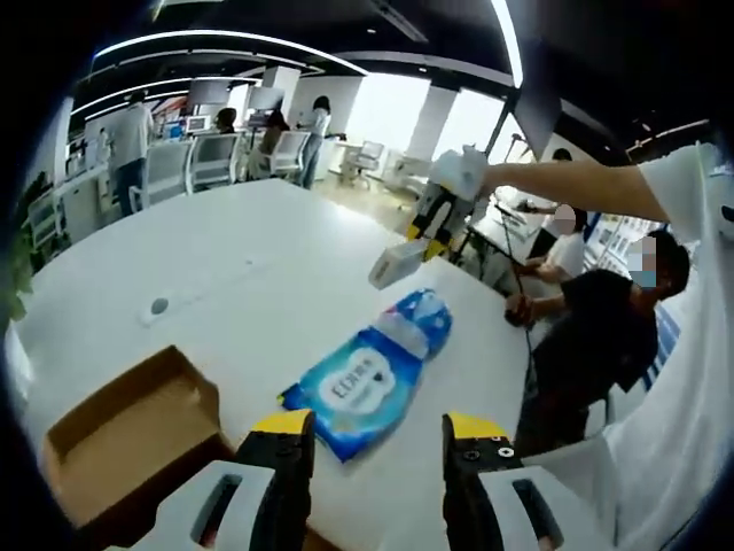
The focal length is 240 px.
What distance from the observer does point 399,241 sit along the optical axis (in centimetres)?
74.6

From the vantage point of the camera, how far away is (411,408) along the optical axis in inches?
12.77

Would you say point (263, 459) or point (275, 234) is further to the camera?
point (275, 234)

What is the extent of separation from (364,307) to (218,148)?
229.4 cm

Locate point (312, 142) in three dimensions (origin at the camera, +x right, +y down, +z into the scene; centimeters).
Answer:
(-87.5, -208.1, 260.2)

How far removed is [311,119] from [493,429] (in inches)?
134.43

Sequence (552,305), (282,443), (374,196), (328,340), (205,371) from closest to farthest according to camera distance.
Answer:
(282,443), (205,371), (328,340), (552,305), (374,196)

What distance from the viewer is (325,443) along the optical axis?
0.234m

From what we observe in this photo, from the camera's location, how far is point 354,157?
3.910 meters

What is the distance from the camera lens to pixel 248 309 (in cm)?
37.0

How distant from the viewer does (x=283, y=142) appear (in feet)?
6.988

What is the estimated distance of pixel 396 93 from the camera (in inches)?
133.00

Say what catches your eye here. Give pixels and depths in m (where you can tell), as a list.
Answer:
- white box (396,263): 0.332 m
- shoe box (120,434)

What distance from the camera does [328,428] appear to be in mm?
235

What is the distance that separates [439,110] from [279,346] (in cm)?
476.3

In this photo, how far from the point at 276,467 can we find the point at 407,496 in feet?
0.819

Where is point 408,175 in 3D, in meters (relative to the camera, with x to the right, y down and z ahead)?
(0.550, -2.355, 4.060)

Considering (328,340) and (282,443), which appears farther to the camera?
(328,340)
